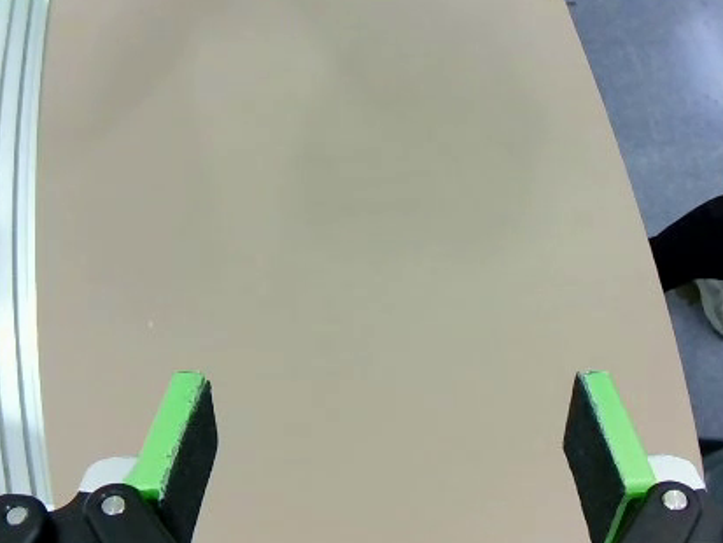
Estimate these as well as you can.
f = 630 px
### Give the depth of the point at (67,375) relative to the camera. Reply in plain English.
The point at (67,375) sits 50.1 cm from the camera.

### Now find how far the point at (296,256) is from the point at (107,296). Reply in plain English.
The distance separating the point at (107,296) and the point at (296,256) is roughly 17.2 cm.

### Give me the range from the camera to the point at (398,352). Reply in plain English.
From where the picture was taken, the point at (398,352) is about 55.1 cm away.

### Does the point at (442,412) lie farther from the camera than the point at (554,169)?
no

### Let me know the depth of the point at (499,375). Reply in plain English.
The image puts the point at (499,375) at a depth of 55.9 cm.

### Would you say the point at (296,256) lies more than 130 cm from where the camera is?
no

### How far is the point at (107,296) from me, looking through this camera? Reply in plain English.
The distance between the lens and the point at (107,296) is 52.5 cm.

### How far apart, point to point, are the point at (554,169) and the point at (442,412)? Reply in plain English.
Between the point at (554,169) and the point at (442,412), the distance is 27.6 cm.

